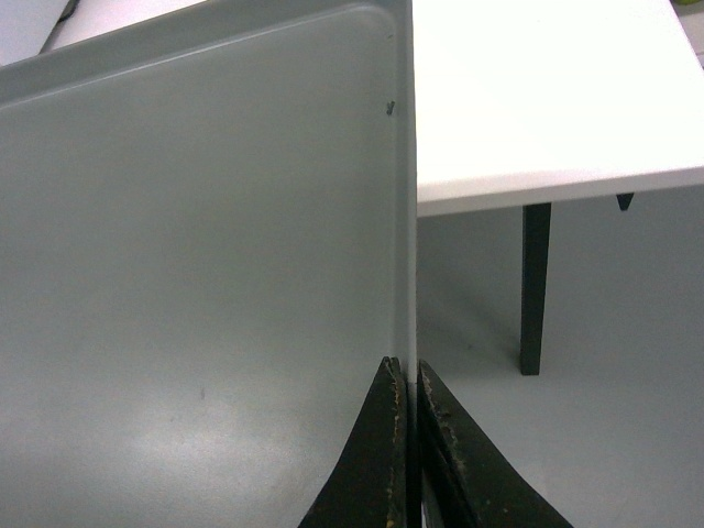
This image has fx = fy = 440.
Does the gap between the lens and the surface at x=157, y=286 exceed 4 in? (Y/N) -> Y
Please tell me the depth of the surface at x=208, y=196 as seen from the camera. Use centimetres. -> 16.3 cm
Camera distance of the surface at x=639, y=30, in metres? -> 0.347 m
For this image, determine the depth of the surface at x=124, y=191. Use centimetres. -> 18.1 cm
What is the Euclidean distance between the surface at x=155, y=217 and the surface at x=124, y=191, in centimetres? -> 2.7 cm
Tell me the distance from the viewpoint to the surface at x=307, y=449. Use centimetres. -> 10.6 cm
